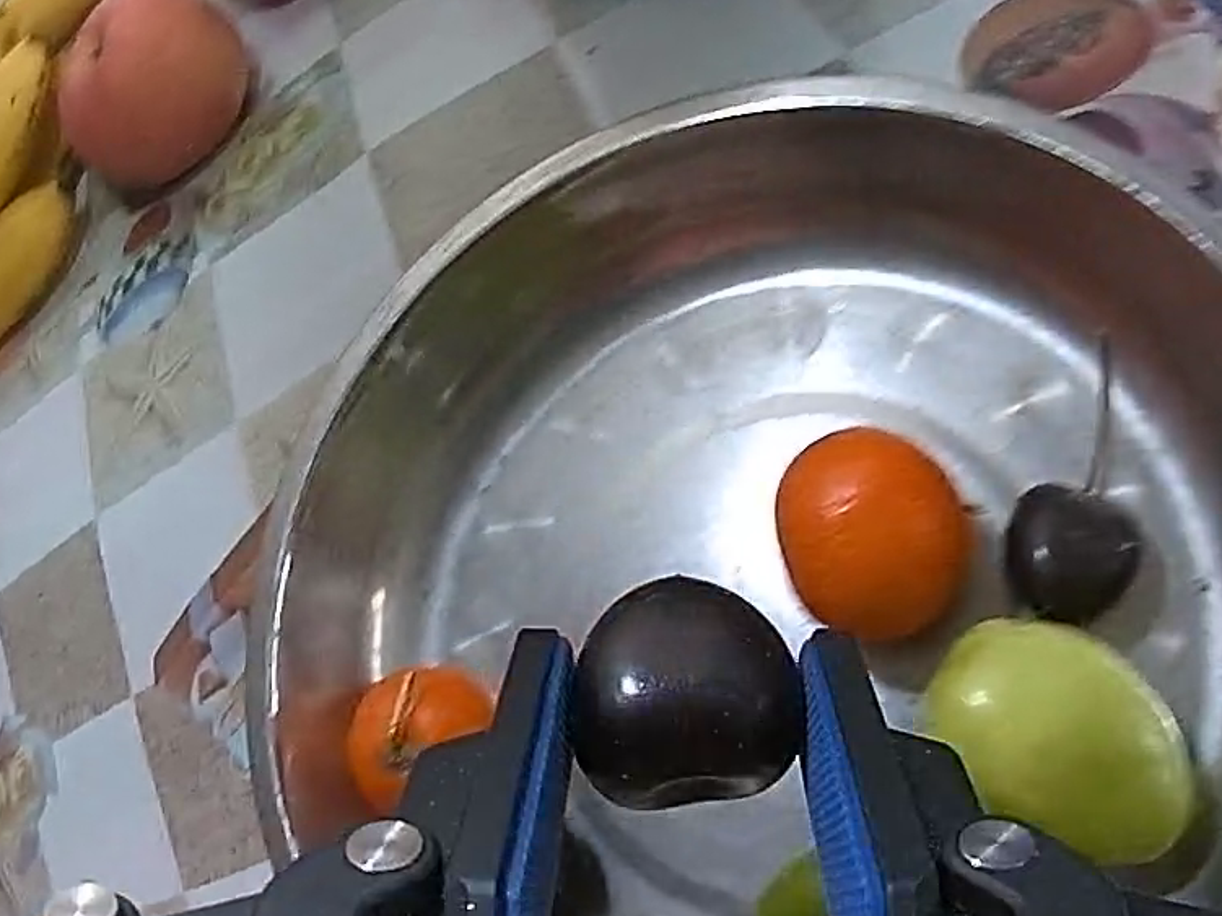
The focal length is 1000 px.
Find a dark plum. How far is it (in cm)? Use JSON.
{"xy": [682, 713], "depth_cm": 10.8}
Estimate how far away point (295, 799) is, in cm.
19.6
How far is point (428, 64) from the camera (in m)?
0.30
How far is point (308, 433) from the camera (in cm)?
22.3
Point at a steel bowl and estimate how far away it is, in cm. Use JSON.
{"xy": [418, 324], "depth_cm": 22.6}
